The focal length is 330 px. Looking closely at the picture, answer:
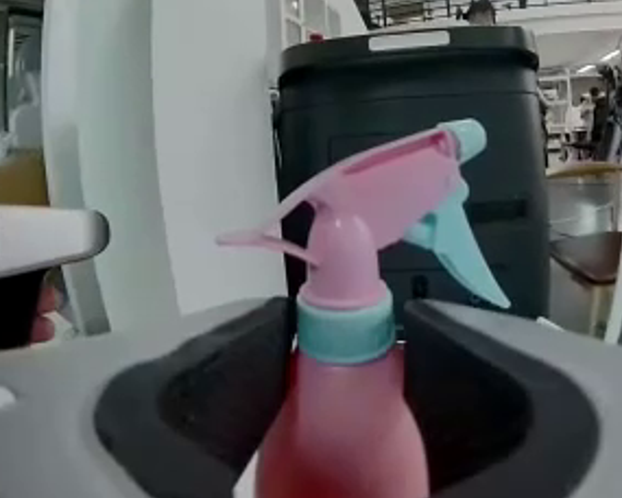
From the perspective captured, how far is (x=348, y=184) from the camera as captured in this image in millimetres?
99

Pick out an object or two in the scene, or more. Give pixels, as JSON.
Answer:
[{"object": "pink spray bottle", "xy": [341, 464]}]

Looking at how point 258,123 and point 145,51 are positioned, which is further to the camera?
point 258,123

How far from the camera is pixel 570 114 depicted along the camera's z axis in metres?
4.417

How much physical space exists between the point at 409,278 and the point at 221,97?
0.460m

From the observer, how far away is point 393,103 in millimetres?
519

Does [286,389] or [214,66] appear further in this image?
[214,66]

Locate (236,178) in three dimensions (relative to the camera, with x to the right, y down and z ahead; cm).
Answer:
(-11.5, -10.4, 49.4)

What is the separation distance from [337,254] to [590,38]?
6.643m

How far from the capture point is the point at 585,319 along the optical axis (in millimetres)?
785

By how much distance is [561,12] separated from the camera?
3.575 meters

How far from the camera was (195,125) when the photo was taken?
1.324ft

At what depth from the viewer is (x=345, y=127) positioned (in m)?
0.558

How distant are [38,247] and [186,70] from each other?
0.332 meters

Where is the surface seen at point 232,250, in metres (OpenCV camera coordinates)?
(-0.118, 0.004, 0.508)

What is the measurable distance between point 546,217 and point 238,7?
68.5 centimetres

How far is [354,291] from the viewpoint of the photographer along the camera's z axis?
0.106 m

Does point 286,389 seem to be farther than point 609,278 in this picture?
No
